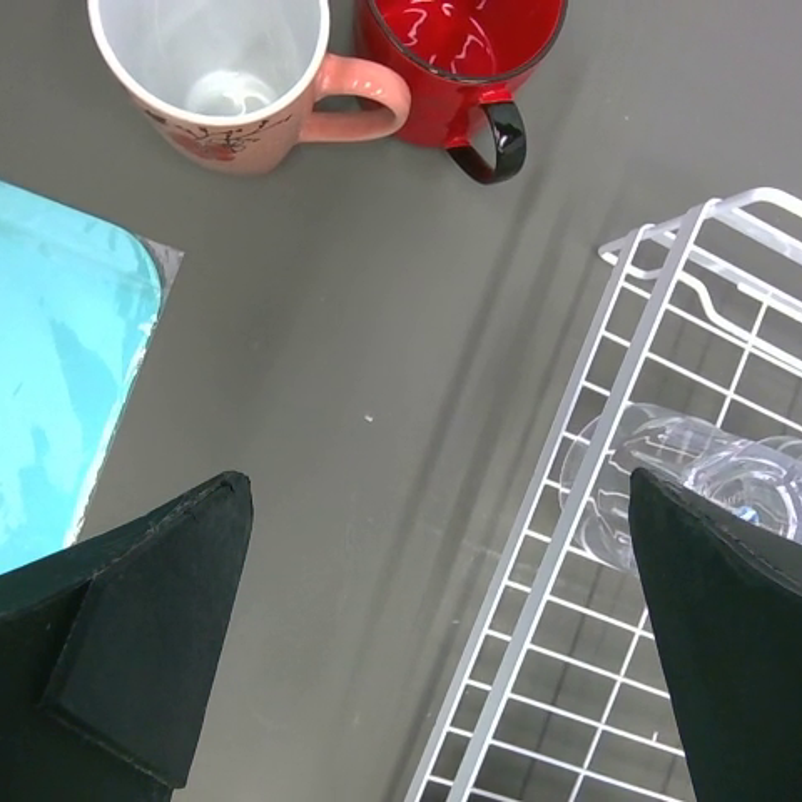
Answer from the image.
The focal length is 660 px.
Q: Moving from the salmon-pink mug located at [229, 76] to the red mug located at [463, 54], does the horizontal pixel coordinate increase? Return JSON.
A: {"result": "yes"}
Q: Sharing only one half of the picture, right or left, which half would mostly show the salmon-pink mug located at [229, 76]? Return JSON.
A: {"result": "left"}
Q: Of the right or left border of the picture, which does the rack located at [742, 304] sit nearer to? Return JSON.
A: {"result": "right"}
